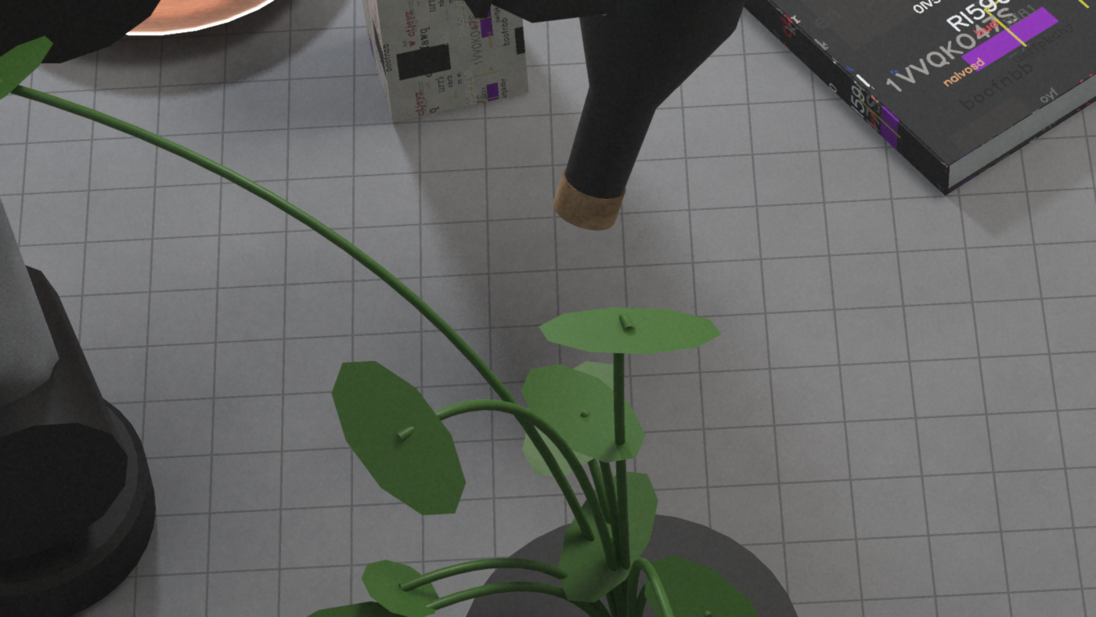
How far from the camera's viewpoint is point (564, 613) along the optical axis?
1.534 meters

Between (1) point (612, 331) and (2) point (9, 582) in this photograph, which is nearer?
(1) point (612, 331)

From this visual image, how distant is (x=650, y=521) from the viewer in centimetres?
147.1

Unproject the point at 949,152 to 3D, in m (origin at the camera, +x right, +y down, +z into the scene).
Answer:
(0.199, -0.078, 1.814)

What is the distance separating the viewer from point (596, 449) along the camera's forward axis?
1.383m

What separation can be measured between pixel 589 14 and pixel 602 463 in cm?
21.6

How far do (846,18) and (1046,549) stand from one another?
323mm

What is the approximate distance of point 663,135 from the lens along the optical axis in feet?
6.105

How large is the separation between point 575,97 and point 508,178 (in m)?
0.062

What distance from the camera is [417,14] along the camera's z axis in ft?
5.956

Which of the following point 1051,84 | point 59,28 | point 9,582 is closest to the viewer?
point 59,28

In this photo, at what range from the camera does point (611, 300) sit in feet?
5.899

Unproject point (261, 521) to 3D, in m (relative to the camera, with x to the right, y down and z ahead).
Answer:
(-0.135, 0.101, 1.729)

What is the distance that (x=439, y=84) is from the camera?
1860mm

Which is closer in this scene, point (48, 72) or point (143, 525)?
point (143, 525)

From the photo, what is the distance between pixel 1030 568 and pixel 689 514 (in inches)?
6.34

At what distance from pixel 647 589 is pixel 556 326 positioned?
147 millimetres

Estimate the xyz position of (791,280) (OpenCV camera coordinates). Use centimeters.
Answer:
(12.0, -1.4, 180.0)

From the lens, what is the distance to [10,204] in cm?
185.5

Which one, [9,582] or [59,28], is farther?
[9,582]

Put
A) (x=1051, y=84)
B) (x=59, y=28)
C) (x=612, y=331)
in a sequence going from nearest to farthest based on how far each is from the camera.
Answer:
(x=612, y=331) → (x=59, y=28) → (x=1051, y=84)

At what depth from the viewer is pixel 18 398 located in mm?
1608

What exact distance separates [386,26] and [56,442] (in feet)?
1.034
